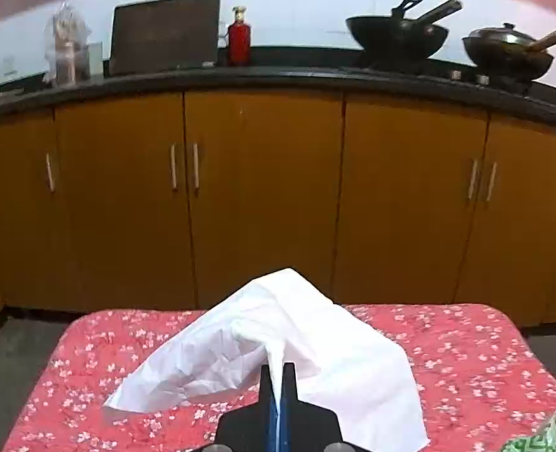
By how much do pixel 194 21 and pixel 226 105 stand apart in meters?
0.644

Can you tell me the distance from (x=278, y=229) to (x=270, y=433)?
3.052ft

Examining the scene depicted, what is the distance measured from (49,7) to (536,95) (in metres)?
2.079

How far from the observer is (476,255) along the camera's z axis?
1.022 m

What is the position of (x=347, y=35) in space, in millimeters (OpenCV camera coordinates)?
(254, -717, 1327)

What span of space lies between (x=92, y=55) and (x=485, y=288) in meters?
1.541

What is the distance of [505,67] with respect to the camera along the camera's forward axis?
1033 millimetres

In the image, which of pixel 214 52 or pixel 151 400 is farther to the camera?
pixel 214 52

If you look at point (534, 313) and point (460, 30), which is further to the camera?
point (460, 30)

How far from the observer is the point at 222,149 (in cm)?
94.2

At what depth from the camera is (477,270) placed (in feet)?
3.415

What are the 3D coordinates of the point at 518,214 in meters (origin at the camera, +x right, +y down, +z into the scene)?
(0.679, -0.053, 0.966)

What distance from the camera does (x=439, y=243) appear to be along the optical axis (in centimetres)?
101.4

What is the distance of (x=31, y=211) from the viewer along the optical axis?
1013 millimetres

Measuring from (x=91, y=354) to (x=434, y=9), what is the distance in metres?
0.974

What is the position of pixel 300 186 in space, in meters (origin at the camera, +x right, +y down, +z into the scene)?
(0.056, -0.098, 0.970)

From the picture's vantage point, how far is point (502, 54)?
0.998m

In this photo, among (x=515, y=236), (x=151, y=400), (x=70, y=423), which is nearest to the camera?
(x=151, y=400)

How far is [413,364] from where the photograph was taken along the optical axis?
0.365 metres

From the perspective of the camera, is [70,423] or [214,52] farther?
[214,52]

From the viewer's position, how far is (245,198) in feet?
3.231

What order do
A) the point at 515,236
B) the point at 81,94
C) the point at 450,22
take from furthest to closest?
the point at 450,22 > the point at 515,236 > the point at 81,94

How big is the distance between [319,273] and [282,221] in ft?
0.590
